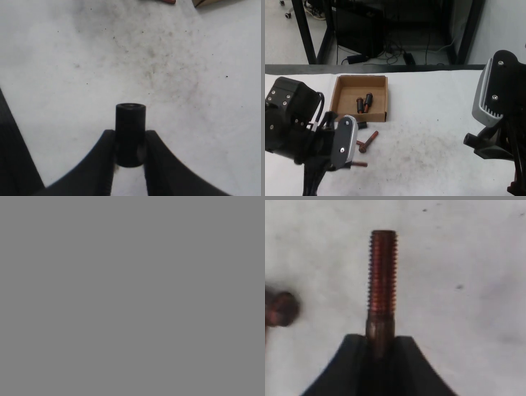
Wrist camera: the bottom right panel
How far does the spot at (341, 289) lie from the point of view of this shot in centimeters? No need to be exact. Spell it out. Nineteen centimetres
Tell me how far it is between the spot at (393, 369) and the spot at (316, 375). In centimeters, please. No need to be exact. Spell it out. Ten centimetres
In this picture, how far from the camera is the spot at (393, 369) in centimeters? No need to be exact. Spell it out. Eleven centimetres
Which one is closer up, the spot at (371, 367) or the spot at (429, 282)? The spot at (371, 367)
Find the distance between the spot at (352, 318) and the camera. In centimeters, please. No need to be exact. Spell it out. Nineteen centimetres
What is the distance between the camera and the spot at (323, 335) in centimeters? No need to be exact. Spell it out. Nineteen centimetres
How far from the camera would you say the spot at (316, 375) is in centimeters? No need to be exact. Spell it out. Twenty centimetres
